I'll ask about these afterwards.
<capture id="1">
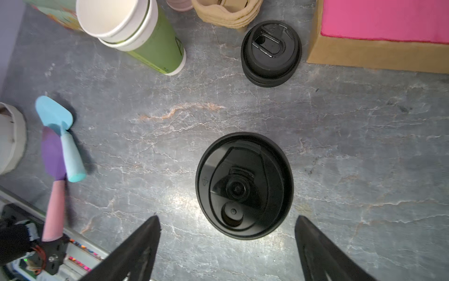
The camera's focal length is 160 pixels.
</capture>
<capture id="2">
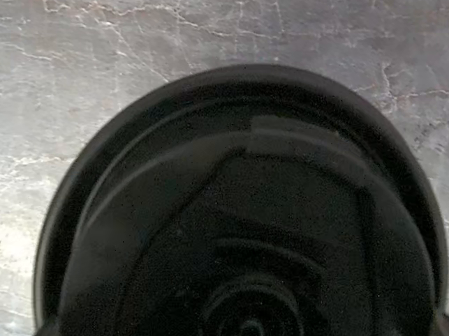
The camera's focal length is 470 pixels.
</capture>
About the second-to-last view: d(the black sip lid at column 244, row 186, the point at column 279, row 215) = 3.5 centimetres
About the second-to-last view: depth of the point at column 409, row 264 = 19.6 centimetres
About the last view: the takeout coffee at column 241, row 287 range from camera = 8.9 centimetres
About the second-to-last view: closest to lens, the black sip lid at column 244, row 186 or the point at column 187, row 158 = the black sip lid at column 244, row 186
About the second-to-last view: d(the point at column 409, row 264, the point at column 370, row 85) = 22.1 centimetres
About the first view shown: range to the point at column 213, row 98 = 27.2 centimetres
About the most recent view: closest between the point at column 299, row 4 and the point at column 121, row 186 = the point at column 121, row 186
